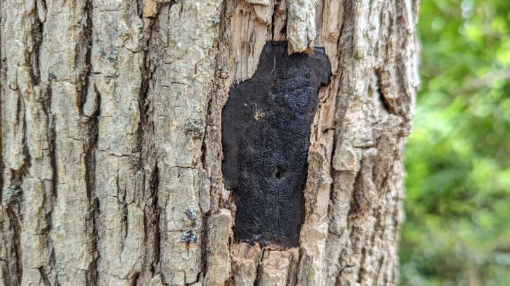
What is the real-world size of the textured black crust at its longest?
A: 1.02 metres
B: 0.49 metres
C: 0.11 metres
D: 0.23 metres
C: 0.11 metres
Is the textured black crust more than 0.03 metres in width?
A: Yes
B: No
A: Yes
